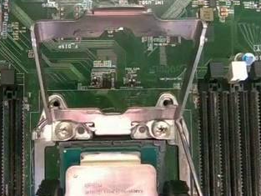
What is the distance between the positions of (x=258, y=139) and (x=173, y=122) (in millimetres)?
43

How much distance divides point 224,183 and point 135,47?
79mm

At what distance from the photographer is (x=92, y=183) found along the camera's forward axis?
0.519 feet

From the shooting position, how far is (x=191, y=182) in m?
0.170

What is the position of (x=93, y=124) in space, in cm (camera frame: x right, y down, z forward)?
(-1.8, 1.3, 15.9)

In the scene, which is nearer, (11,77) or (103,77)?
(11,77)

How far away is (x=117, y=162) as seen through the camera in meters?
0.162

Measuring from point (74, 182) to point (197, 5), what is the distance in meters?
0.107

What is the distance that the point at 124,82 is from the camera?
0.547 feet

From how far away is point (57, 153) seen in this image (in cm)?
16.1

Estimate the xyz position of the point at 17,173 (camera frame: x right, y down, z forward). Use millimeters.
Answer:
(-55, 37, 160)

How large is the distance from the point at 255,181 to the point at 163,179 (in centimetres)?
4.4

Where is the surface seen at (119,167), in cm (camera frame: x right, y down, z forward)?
(-0.5, 3.2, 16.1)

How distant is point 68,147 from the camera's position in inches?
6.21

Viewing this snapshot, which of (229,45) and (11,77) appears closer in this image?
(11,77)

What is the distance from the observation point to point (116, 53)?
6.53 inches

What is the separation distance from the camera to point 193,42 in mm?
170

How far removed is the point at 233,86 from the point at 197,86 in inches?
0.65

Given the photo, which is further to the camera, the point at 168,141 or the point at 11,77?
the point at 168,141

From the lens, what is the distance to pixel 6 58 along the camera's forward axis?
159 mm
